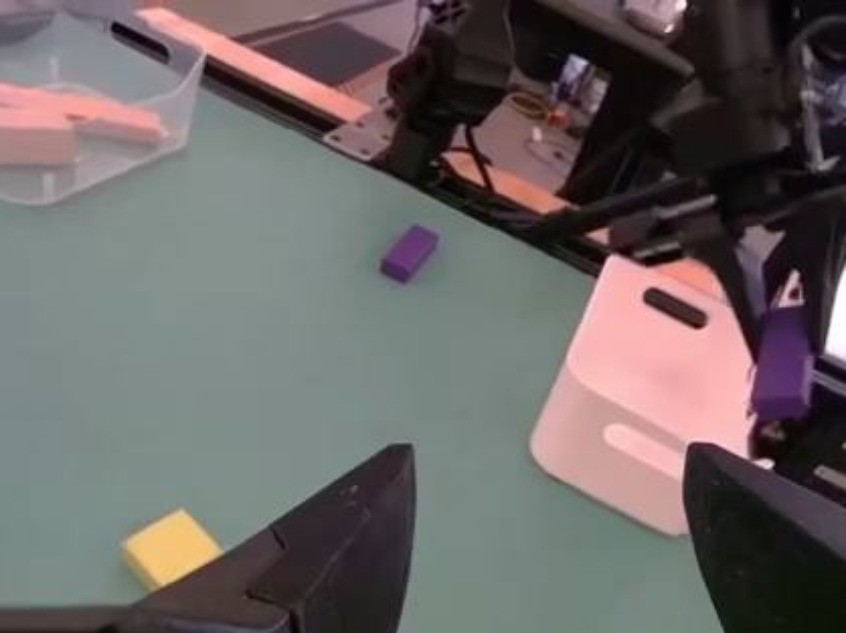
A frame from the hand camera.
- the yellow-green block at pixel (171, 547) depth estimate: 29cm
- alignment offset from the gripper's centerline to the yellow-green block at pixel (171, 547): Left by 15cm and down by 12cm
